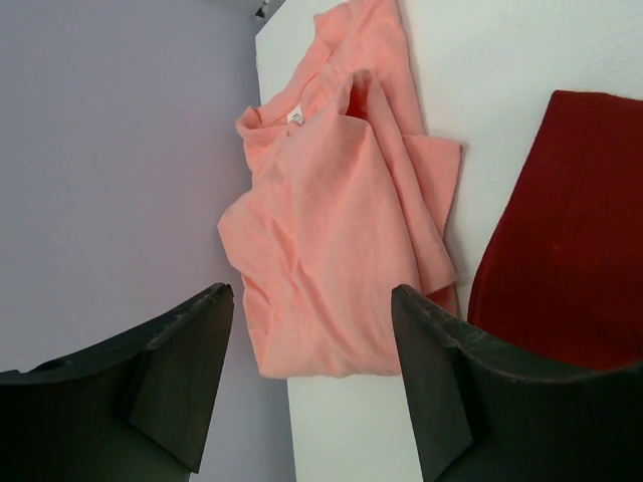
Q: The pink t-shirt at (338, 223) doesn't move, so does the red cloth at (559, 281) have to travel farther from the camera or closer to the camera to get to it?
(1) closer (2) farther
A: (2) farther
Q: Moving the pink t-shirt at (338, 223) horizontally to reach the red cloth at (559, 281): right or left?
(1) right (2) left
A: (1) right
